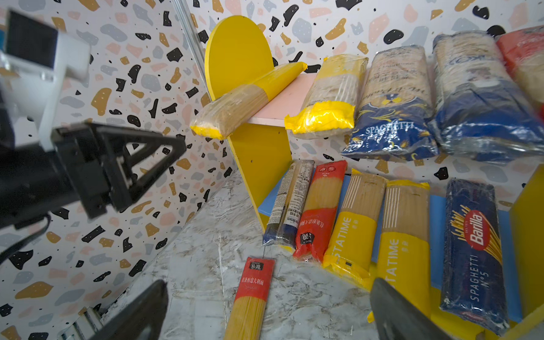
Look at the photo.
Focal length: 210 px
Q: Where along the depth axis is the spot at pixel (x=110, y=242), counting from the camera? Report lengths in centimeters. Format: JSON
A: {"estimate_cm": 65}
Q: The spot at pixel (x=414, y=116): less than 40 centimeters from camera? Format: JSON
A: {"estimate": true}
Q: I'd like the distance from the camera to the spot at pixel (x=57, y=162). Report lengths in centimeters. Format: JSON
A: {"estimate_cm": 17}
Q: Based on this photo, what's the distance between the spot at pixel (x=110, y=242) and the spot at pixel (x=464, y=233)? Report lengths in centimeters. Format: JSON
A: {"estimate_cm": 90}
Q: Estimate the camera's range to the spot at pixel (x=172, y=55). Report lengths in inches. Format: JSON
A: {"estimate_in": 28}
